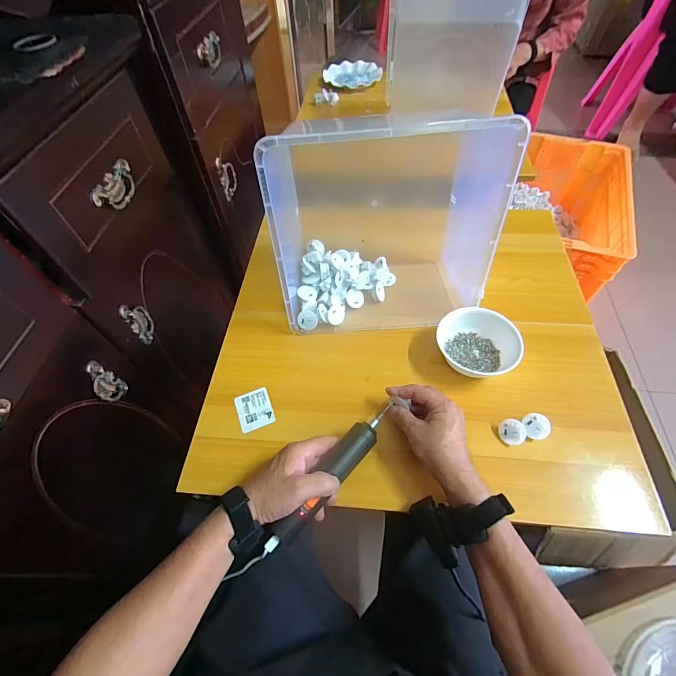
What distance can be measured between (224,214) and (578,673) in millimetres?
829

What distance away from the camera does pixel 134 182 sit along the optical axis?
1.671 feet

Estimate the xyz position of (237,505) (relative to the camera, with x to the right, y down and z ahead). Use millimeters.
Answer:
(-105, 176, 374)

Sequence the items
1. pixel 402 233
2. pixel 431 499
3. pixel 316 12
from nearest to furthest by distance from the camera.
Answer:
1. pixel 431 499
2. pixel 402 233
3. pixel 316 12

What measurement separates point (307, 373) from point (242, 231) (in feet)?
1.449

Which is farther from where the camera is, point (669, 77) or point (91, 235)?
point (669, 77)

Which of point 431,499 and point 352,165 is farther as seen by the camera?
point 352,165

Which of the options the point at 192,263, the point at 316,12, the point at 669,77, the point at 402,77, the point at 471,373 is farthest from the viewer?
the point at 316,12

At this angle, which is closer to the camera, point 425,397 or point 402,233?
point 425,397

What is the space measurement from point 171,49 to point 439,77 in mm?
540

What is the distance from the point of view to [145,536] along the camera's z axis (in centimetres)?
56.4

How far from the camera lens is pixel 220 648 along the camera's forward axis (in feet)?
1.329

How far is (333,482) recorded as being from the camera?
1.335 ft

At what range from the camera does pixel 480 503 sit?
0.377m

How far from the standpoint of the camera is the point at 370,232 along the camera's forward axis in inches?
24.30

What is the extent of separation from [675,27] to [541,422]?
163.5 centimetres

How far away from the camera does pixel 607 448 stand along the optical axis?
1.541 feet

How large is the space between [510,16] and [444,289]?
520 millimetres

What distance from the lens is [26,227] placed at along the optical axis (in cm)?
38.1

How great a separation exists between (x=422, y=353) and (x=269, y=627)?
41.0 centimetres

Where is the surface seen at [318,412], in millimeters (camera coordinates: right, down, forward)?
(-28, 109, 520)

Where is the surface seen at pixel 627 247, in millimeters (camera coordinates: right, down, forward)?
(736, -230, 910)

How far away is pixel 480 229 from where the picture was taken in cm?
50.2
